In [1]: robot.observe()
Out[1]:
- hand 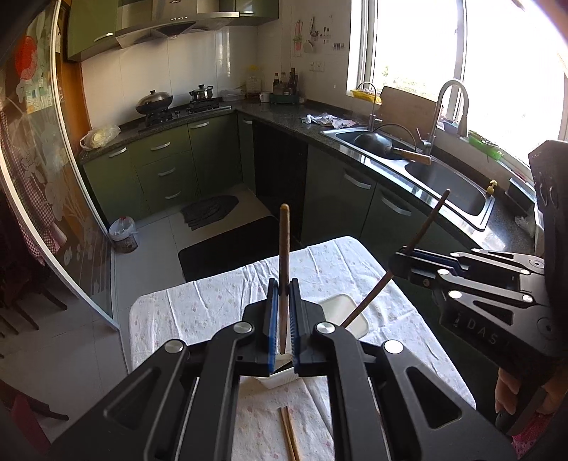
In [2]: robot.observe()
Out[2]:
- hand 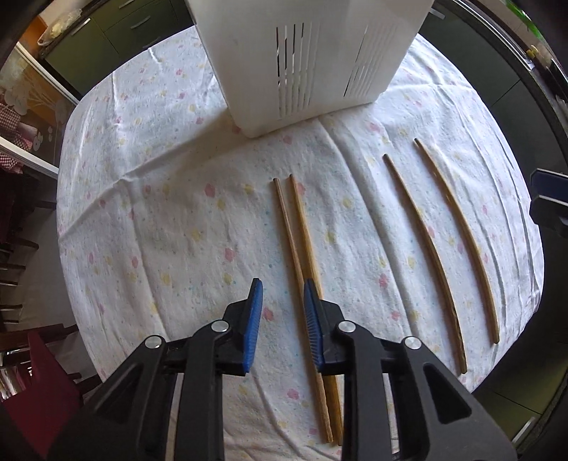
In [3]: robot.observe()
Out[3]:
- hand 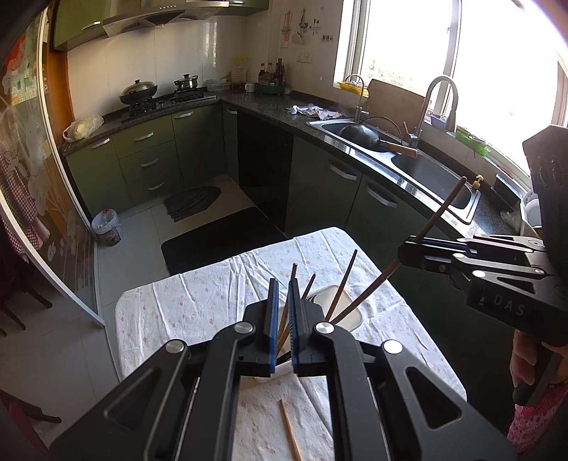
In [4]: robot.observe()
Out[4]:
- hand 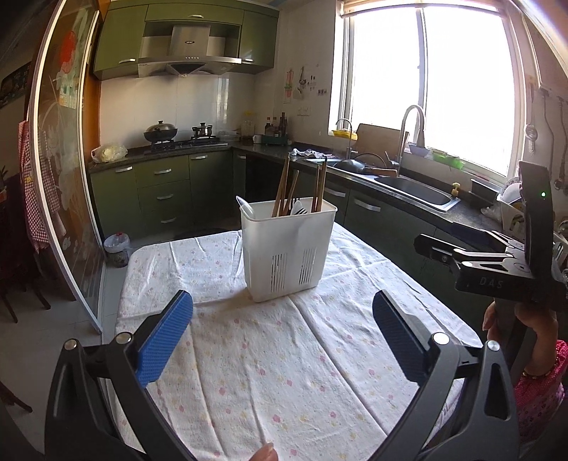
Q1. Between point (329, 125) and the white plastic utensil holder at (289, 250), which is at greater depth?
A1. point (329, 125)

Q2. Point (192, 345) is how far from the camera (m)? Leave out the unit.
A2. 0.266

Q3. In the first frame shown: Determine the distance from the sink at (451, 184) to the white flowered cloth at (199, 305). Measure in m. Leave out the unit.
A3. 1.081

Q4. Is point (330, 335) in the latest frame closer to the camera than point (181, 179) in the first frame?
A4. yes

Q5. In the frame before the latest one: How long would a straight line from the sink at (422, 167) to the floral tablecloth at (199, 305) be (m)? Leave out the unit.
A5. 1.060

